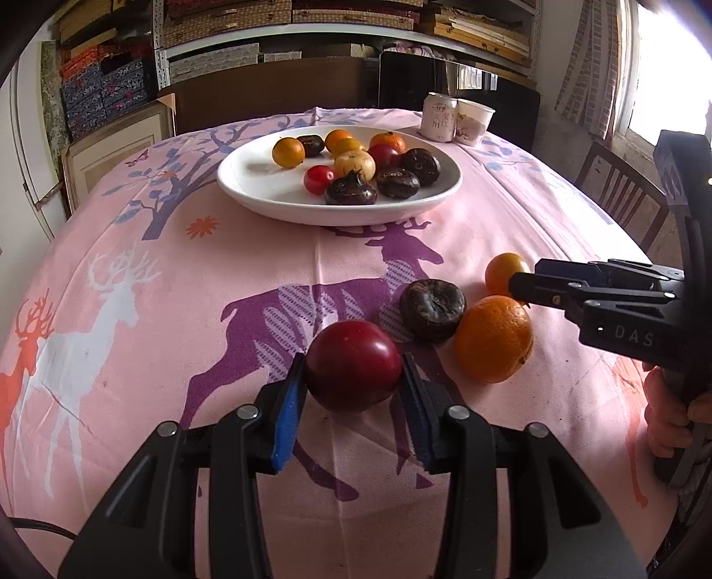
Q1. If the red fruit @ (354, 366) were moved to the other side of the smooth orange @ (495, 334), which way would it travel in the picture, right or left?
A1. right

Q2. Suppose the red fruit @ (354, 366) stays put and the smooth orange @ (495, 334) is blown toward it. Would the smooth orange @ (495, 334) drift to the right in the photo?
A2. no

